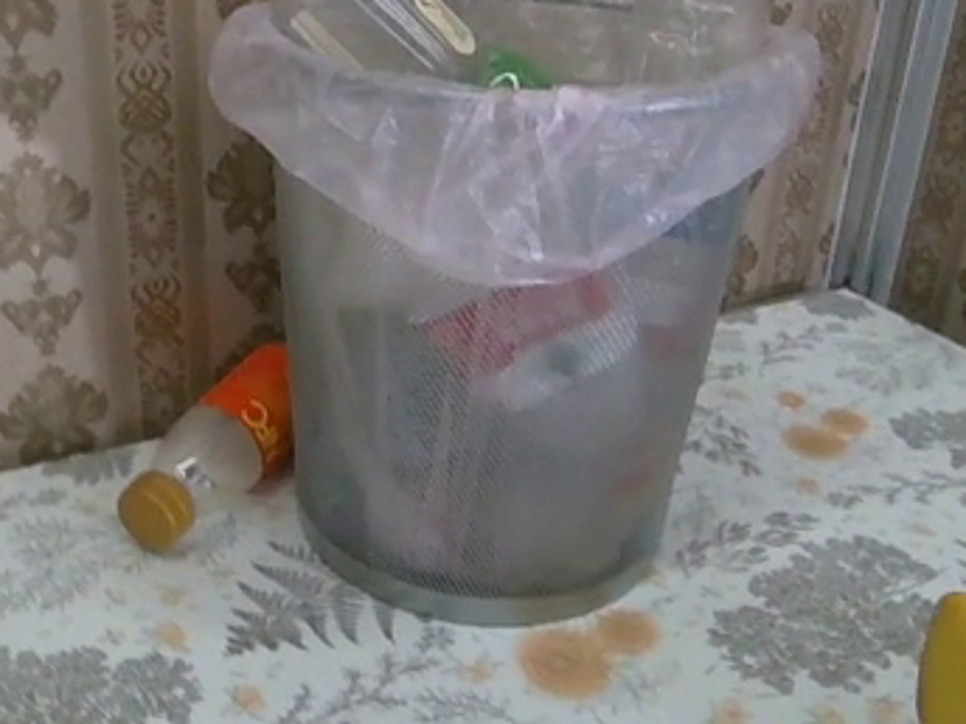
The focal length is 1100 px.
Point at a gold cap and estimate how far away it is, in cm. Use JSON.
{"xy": [153, 503], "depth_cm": 58.4}
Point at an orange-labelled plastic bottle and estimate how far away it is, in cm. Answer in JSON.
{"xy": [228, 441], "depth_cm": 62.0}
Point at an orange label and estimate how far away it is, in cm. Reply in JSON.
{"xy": [254, 391], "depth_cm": 64.5}
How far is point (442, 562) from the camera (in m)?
0.545
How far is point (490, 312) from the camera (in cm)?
48.0
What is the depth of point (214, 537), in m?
0.615
